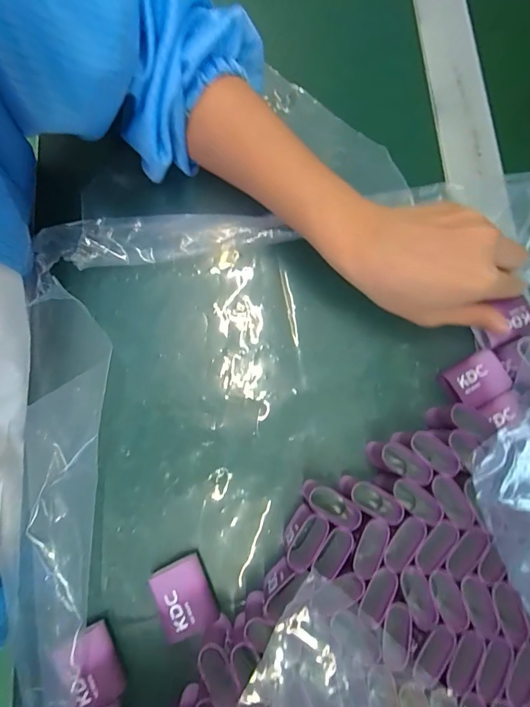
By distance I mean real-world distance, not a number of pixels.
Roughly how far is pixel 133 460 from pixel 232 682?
0.146 metres

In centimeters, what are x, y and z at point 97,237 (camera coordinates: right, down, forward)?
(-12.8, -8.9, 29.9)

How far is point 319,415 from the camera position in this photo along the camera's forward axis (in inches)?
11.63

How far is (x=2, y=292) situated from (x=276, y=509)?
0.729ft

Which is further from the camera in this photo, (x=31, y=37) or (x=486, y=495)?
(x=486, y=495)

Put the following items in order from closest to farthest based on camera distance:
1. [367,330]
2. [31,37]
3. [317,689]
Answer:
[31,37]
[317,689]
[367,330]

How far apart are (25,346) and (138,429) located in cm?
9.3

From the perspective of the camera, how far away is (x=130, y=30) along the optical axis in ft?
0.710

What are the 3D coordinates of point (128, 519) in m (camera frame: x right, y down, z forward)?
(-0.096, 0.117, 0.276)

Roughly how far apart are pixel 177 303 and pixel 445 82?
0.320m

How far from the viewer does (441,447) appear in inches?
9.94

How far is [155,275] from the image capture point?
312 millimetres

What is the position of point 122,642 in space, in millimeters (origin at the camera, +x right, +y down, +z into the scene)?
(-95, 192, 260)

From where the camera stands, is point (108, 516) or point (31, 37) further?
point (108, 516)

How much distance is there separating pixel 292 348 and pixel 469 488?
0.151m

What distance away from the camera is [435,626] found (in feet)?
0.760

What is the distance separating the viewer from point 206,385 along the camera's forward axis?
297 millimetres

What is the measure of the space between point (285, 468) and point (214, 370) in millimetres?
90

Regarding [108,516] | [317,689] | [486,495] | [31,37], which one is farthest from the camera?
[108,516]

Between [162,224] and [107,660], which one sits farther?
[162,224]

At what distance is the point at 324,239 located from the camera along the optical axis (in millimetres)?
260

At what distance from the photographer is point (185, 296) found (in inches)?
12.15

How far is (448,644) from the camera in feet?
0.748
